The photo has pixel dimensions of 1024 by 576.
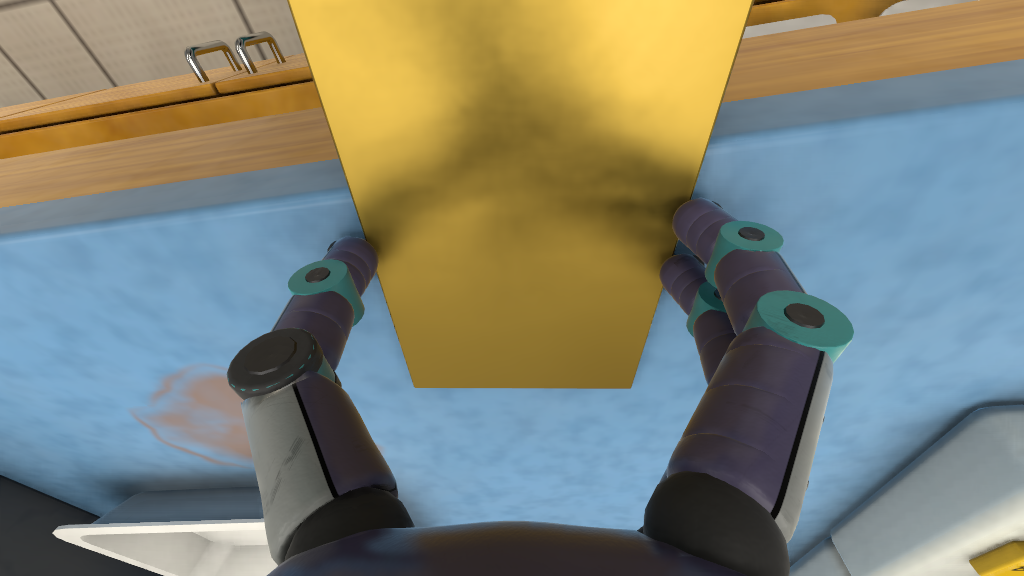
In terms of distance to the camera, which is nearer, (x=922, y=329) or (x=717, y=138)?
(x=717, y=138)

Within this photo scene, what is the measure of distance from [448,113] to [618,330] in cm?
9.7

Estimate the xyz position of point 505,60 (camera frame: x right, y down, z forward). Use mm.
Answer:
(-2, -53, 85)

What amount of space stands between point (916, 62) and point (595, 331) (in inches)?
6.92

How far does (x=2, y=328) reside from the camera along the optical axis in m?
0.153

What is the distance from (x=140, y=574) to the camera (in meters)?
0.322

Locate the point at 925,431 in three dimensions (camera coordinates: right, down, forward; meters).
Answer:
(0.215, 0.075, 0.191)

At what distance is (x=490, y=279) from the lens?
0.127 metres

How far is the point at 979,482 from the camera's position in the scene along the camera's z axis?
172 millimetres

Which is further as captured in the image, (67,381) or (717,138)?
(67,381)

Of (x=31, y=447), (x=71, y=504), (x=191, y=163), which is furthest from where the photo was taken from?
(x=71, y=504)

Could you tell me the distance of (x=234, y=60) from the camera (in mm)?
639

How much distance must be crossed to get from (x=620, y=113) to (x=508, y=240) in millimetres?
47

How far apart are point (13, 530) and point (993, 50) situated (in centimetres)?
60.8

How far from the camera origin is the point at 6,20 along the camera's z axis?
81.5 centimetres

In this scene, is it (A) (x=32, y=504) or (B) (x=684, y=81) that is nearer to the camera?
(B) (x=684, y=81)

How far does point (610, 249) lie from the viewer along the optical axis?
0.389ft

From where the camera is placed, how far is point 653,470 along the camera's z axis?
0.226 meters

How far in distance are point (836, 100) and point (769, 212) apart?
0.119ft

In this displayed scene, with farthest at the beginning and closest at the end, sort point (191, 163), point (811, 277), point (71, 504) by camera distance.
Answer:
1. point (71, 504)
2. point (191, 163)
3. point (811, 277)

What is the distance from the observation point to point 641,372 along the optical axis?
6.46 inches

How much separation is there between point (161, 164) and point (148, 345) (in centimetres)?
11.5

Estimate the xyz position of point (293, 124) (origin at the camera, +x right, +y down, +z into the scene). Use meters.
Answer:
(-0.141, -0.106, 0.238)
